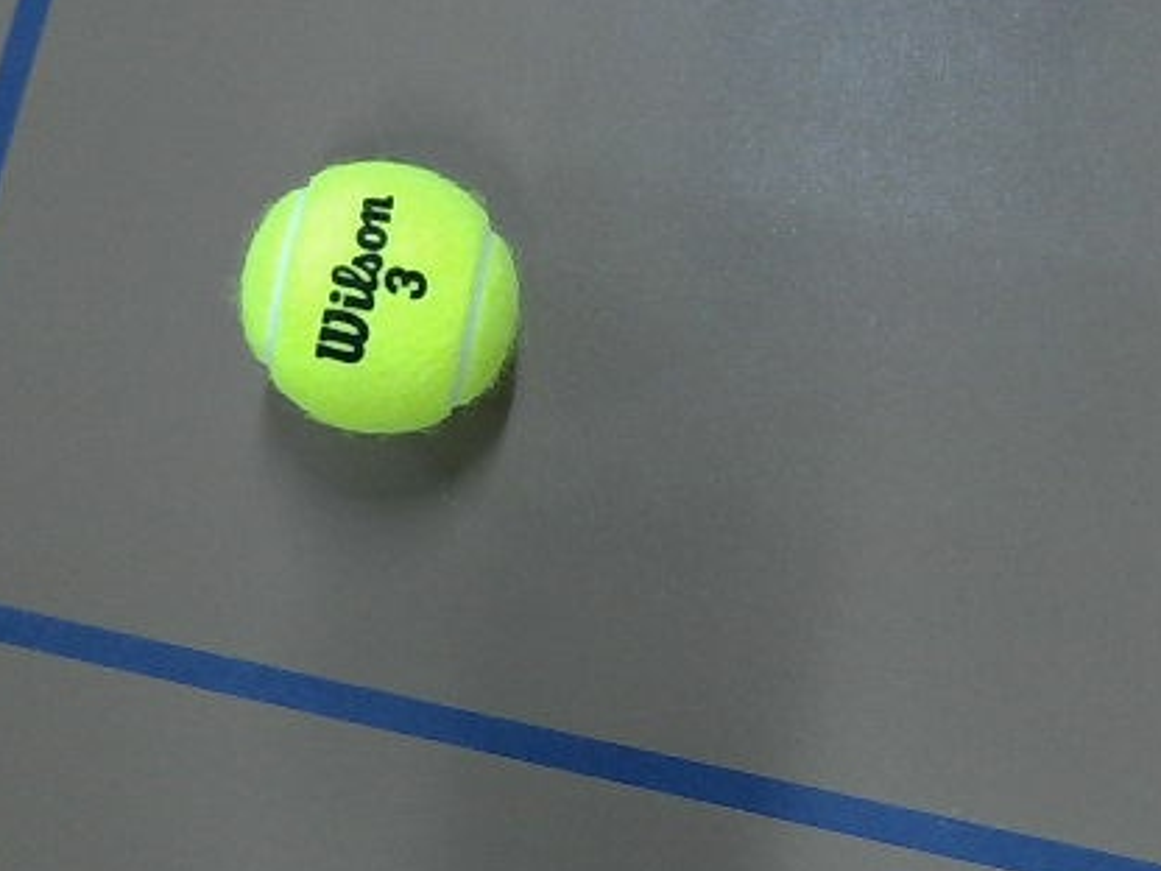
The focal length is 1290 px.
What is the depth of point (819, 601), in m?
0.349
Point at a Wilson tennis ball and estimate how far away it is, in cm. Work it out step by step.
Pixel: (378, 291)
Edges: (241, 297), (517, 297)
Apparent span = 517 - 241 = 276 px
Physical span ≈ 6.7 cm
Distance from the camera = focal length * physical span / apparent span = 1290 * 6.7 / 276 = 31.3 cm
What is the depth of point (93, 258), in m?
0.373
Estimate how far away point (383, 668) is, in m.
0.355
